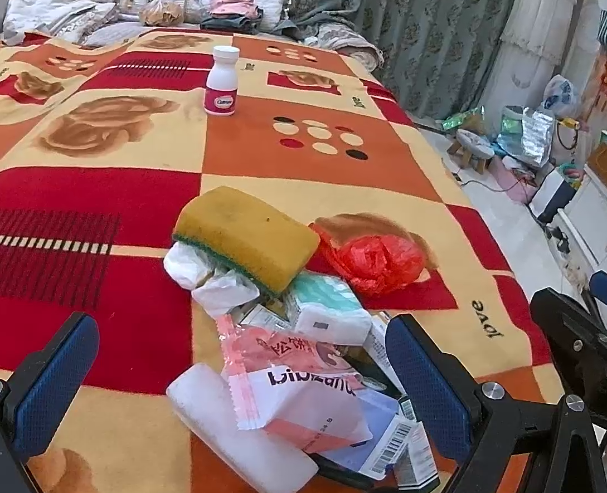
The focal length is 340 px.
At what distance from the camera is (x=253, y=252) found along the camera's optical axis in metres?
0.229

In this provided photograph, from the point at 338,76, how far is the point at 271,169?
50.0 cm

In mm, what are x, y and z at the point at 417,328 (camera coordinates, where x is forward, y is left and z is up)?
(103, -37, -26)

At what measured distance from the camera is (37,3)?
35.03 inches

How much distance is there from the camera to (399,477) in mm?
187

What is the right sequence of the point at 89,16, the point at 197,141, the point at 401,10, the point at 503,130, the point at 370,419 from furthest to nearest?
the point at 503,130 > the point at 401,10 > the point at 89,16 > the point at 197,141 > the point at 370,419

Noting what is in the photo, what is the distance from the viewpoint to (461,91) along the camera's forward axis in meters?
2.141

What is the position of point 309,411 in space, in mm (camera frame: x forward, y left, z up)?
(147, -5, -77)

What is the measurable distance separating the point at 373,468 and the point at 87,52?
3.913 feet

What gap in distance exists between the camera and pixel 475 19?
174.8 cm

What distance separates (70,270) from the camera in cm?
23.6

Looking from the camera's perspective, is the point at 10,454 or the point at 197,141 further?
the point at 197,141

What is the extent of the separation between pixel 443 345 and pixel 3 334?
366mm

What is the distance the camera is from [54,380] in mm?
67

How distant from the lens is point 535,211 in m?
1.691

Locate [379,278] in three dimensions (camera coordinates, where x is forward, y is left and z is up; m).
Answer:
(0.280, -0.063, -0.027)

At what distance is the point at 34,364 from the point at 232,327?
0.365 ft

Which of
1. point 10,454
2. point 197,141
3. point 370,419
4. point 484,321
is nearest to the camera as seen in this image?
point 10,454

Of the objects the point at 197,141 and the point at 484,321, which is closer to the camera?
the point at 484,321

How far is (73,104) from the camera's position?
416mm

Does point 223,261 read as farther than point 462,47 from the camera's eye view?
No

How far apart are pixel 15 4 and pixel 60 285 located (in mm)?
1613

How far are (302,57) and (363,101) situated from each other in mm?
293
